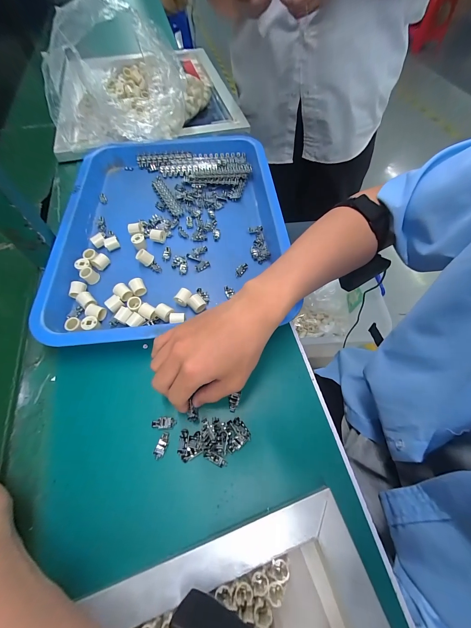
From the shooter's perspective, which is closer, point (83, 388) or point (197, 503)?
point (197, 503)

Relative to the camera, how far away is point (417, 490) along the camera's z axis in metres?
0.247

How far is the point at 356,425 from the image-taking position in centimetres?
39.6

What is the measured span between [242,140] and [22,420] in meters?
0.580

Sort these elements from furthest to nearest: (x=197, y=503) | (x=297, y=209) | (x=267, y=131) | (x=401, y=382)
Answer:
1. (x=297, y=209)
2. (x=267, y=131)
3. (x=401, y=382)
4. (x=197, y=503)

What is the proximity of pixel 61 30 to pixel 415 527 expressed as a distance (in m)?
0.943

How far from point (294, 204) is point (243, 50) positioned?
1.353 feet

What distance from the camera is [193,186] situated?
0.475m

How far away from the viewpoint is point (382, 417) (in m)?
0.313

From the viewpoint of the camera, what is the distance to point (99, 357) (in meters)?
0.330

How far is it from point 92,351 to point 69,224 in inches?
8.72

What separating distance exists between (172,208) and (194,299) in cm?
20.0

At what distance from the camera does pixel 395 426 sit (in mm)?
296

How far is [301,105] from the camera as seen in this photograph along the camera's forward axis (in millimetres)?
561

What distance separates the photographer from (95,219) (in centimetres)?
44.4

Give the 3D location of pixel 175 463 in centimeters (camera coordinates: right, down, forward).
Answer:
(-6.8, 16.9, 28.8)

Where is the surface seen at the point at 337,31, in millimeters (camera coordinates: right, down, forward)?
(181, -503, 453)

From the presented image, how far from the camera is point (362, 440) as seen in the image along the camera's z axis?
1.247 ft

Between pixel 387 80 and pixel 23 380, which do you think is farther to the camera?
pixel 387 80

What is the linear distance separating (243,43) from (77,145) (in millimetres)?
422

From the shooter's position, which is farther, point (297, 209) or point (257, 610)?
point (297, 209)

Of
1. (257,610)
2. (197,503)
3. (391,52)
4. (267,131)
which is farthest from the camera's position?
(267,131)

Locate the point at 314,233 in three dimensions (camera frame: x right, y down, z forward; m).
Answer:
(0.096, -0.097, 0.308)
